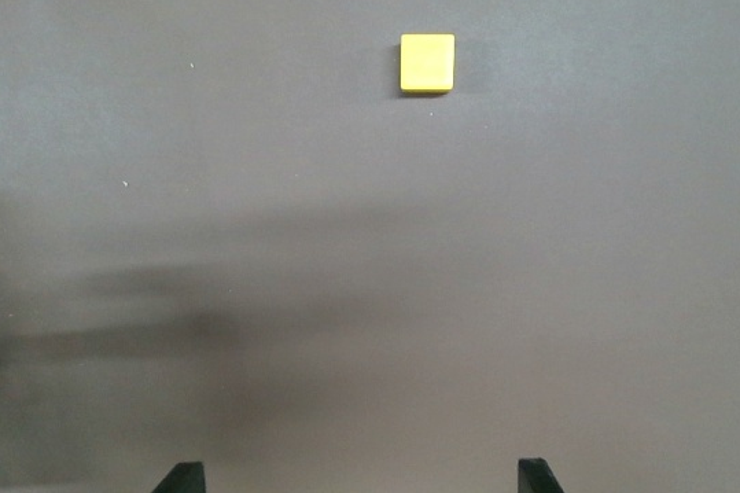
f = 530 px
The block lies to the gripper's right.
The up/down offset of the block from the tool axis, in the tool frame, is 22.2cm up.
For the fingertips to be even with the block, the arm must advance 37.0cm.
